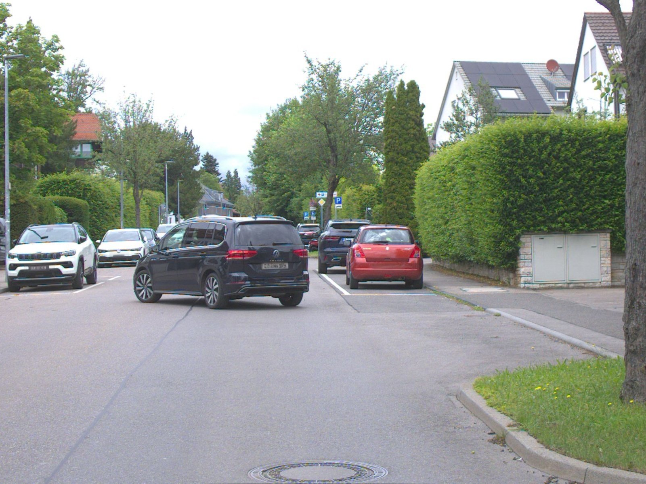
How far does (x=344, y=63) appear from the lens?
2477 inches

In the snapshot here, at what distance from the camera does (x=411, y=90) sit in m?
60.1

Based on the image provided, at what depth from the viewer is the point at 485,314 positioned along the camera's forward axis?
2268cm

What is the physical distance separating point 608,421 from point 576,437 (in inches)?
18.7

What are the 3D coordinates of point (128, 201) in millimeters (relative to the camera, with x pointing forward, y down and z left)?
(78326, -2295, 11022)

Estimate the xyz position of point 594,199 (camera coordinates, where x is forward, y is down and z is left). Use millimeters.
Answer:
(30796, -938, -6023)

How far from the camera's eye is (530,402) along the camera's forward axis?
10.7 m

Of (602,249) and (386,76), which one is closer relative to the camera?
(602,249)

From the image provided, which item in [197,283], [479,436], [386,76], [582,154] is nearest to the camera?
[479,436]

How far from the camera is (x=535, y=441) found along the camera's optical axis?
9101 mm

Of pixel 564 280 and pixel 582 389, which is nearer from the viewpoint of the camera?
pixel 582 389

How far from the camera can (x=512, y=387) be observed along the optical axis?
11.6m

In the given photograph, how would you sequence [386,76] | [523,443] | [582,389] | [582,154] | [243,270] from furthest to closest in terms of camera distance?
1. [386,76]
2. [582,154]
3. [243,270]
4. [582,389]
5. [523,443]

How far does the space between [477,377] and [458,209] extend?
23320 millimetres

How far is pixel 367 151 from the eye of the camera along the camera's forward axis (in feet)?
204

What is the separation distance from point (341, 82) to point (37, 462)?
55.3 metres

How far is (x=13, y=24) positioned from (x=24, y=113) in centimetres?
417

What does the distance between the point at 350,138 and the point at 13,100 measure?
663 inches

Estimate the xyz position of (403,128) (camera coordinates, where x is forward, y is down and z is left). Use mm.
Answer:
(59879, -4884, -3487)

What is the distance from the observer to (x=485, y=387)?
11841mm

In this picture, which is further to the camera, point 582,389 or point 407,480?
point 582,389

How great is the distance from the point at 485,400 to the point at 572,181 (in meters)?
20.2

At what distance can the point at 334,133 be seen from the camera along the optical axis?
203 ft
